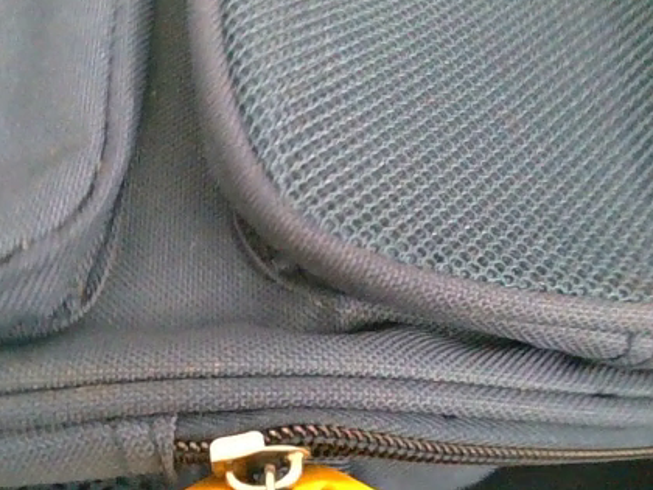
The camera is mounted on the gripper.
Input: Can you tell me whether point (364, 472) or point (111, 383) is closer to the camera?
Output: point (111, 383)
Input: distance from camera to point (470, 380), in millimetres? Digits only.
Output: 91
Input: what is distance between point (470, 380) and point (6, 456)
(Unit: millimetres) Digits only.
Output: 68
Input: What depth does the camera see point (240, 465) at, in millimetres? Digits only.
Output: 82
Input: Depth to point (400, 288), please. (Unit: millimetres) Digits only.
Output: 92
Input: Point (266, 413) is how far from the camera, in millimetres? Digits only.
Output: 84
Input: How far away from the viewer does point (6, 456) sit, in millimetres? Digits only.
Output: 80
